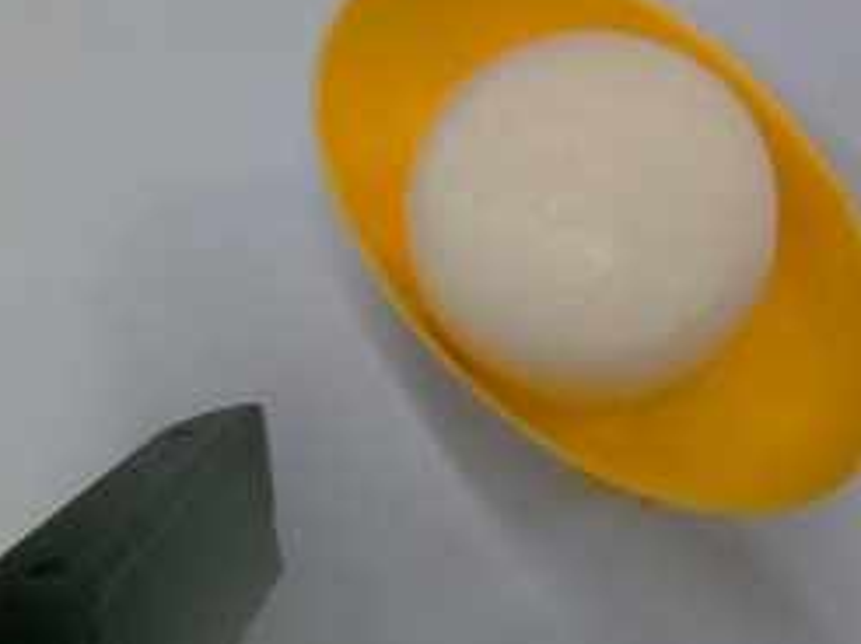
The width across the smooth cream-white ball at 589,204 works out to 6.7 centimetres.
The distance from the camera to the smooth cream-white ball at 589,204 is 13.3 centimetres.
Relative to the camera, the small yellow plastic bowl at 747,442 sits at a depth of 14.6 centimetres.
